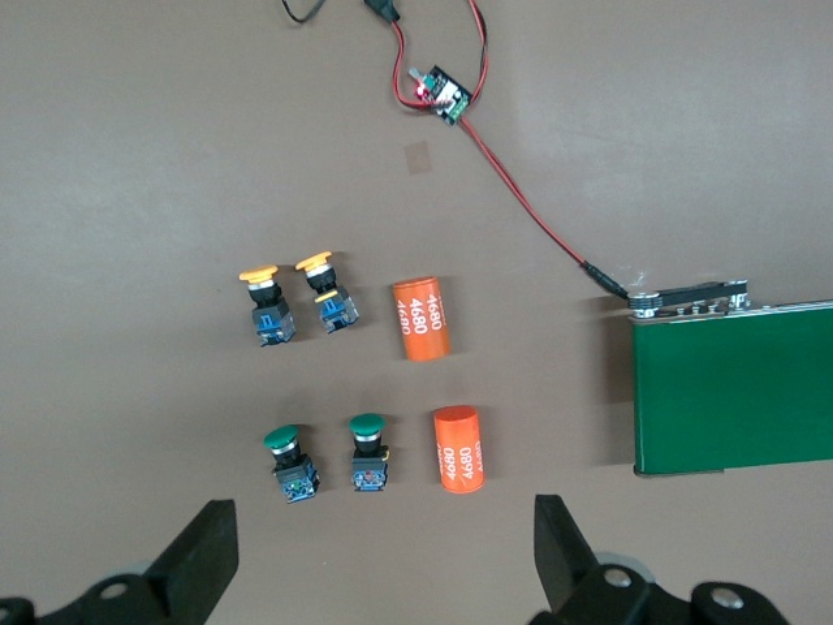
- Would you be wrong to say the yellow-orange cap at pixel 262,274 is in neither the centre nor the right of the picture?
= no
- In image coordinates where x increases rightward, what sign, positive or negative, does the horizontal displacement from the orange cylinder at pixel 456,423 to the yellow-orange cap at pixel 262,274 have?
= negative
